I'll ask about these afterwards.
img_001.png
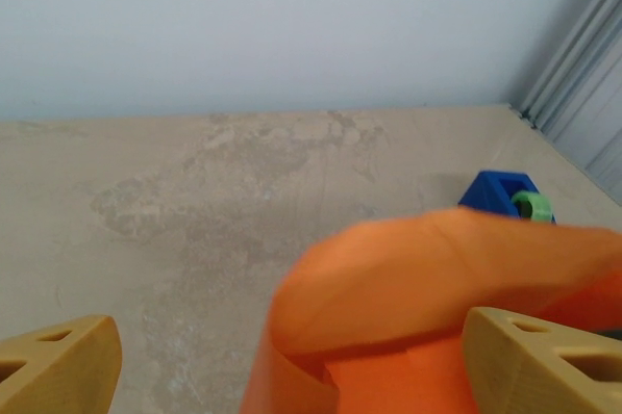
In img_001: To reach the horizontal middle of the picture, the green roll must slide left.
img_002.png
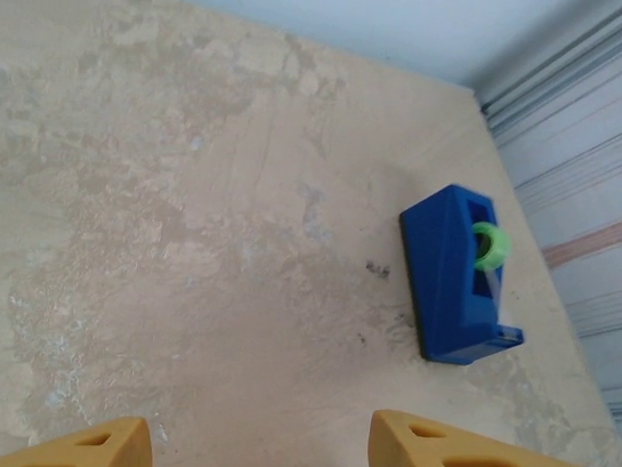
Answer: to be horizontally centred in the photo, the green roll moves left.
